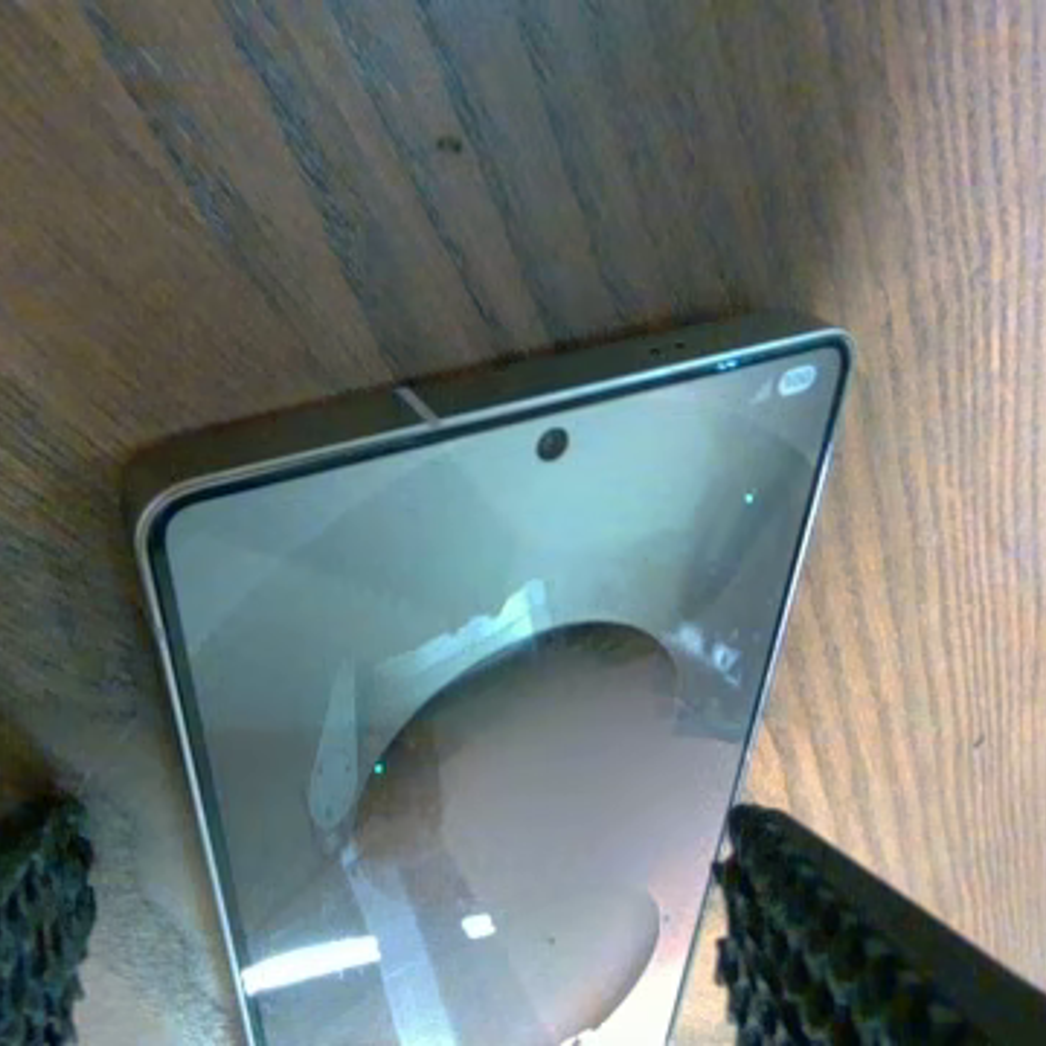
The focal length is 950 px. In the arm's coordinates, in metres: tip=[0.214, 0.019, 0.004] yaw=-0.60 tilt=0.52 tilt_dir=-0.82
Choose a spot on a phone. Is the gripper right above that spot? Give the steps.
Phone: at (469, 562)
Going straight down, the gripper lands at: (360, 776)
Gap right in the picture ~ 0.013 m
Gap up in the picture ~ 0.025 m
Picture right, in the arm's axes = (cos(yaw), sin(yaw)) = (cos(-0.60), sin(-0.60)) = (0.825, -0.565)
Picture up, in the arm's axes = (-sin(yaw), cos(yaw)) = (0.565, 0.825)
Move = gap right * picture right + gap up * picture up = 0.013 * (0.825, -0.565) + 0.025 * (0.565, 0.825) = (0.025, 0.013) m
Goal = tip + move = (0.214, 0.019) + (0.025, 0.013) = (0.239, 0.032) m
Length of the move = sqrt(0.025**2 + 0.013**2) = 0.028 m
Lined up (within 0.02 m)? 0.028 >= 0.02, so no
